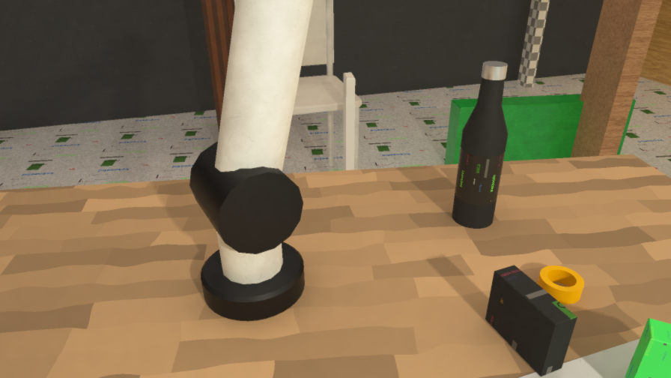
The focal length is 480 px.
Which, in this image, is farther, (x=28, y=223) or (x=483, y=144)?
(x=28, y=223)

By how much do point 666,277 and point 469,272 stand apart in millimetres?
241

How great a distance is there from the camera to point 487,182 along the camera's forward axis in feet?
2.15

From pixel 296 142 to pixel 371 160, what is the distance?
47.9 cm

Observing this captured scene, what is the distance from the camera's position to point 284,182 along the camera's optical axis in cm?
47.9

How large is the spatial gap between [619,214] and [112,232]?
0.76 m

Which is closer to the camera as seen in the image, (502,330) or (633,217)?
(502,330)

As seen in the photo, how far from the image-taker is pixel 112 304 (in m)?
0.56

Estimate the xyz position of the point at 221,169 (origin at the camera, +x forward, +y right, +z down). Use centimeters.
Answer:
(48.1, -11.5, -1.9)

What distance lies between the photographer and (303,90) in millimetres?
2008

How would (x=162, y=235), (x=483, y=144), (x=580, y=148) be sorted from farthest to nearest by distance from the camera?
1. (x=580, y=148)
2. (x=162, y=235)
3. (x=483, y=144)

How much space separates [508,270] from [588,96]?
1.99 meters

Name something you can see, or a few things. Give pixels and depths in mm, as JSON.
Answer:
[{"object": "bottle", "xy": [482, 152], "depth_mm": 636}, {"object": "box", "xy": [529, 319], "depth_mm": 460}]

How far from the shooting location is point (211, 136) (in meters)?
2.78

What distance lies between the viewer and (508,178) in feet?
2.73

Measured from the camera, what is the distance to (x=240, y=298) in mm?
515

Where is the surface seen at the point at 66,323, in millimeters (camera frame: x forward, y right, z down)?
(531, -300, 150)

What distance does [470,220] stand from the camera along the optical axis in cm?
68.8
